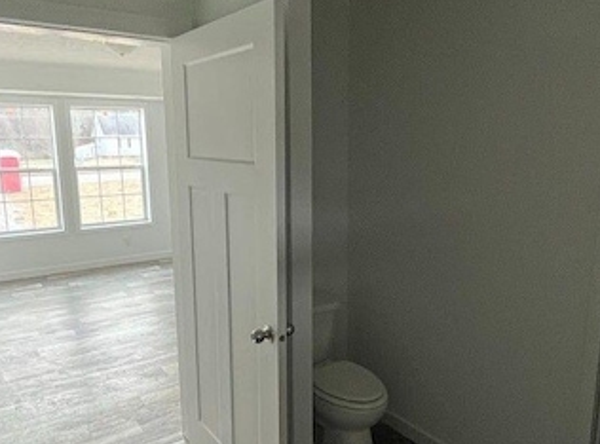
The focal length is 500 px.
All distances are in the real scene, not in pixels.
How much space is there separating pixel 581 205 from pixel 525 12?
758mm

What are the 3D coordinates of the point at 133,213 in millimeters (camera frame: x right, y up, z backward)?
(-2135, 107, -6517)

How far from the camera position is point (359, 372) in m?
2.44

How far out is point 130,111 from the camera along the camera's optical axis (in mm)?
6308

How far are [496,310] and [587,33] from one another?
112cm

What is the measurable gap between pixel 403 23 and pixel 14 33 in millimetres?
3167

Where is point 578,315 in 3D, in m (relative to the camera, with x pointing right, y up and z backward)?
(1.03, -0.35, -1.82)

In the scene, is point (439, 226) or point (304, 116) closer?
point (304, 116)

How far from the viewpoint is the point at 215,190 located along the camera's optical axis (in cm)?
195

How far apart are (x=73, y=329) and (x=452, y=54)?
12.2ft

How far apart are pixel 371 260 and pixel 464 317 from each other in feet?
2.09

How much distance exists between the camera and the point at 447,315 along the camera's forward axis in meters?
2.34

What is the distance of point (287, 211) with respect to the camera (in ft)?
5.85

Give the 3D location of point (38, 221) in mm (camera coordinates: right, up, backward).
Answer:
(-3020, 8, -5881)

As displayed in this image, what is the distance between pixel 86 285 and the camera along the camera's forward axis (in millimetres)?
5514

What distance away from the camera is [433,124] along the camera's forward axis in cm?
229

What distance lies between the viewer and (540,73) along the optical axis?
1.84 metres

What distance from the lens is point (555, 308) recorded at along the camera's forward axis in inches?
74.4

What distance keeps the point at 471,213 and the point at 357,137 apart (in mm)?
826

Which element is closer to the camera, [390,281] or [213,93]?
[213,93]

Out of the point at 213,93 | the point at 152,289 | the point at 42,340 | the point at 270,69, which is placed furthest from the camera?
the point at 152,289

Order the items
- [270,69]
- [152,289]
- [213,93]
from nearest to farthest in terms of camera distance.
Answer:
[270,69] → [213,93] → [152,289]

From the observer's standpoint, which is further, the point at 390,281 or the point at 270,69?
the point at 390,281
